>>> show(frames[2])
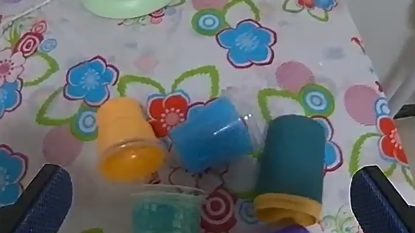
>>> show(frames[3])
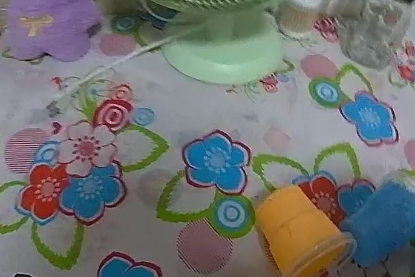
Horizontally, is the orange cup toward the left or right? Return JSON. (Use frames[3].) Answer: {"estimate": "right"}
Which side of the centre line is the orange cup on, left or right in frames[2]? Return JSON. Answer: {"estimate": "left"}
